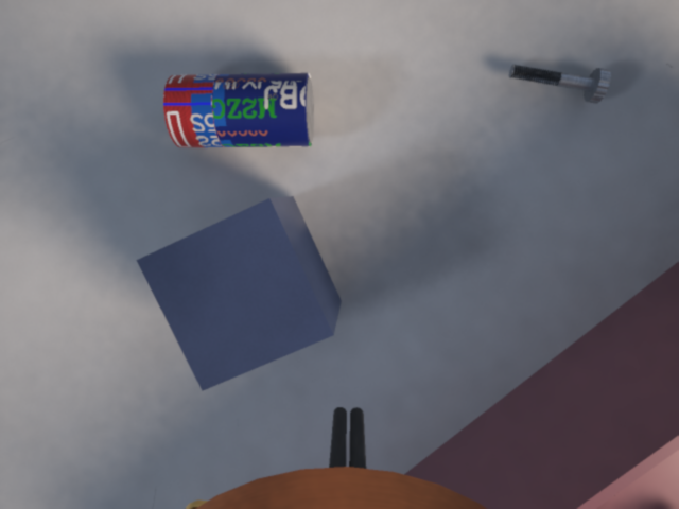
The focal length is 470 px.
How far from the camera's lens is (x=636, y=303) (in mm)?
184

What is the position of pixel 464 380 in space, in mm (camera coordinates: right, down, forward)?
(52, 52, 198)

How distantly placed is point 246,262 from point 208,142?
0.174 feet

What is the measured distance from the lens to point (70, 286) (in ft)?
0.663

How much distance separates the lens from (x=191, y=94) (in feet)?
0.536

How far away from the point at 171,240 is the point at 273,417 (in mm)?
87

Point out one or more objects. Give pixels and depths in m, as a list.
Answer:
- cube (244, 291): 0.149 m
- battery (240, 110): 0.163 m
- bolt (568, 81): 0.172 m

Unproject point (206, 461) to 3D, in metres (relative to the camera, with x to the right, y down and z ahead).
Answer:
(-0.059, 0.092, 0.209)

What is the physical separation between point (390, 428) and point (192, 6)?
0.620 ft

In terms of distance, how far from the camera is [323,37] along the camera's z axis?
0.183 meters

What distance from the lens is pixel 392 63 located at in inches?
7.19

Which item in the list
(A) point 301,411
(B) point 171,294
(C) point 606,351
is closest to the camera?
(B) point 171,294

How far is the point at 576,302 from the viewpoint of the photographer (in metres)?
0.191

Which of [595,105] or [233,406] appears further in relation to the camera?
[233,406]

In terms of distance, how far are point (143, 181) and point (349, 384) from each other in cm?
12.0

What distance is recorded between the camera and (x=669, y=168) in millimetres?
182

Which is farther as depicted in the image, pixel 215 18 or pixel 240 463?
pixel 240 463

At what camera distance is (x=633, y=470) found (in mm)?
126
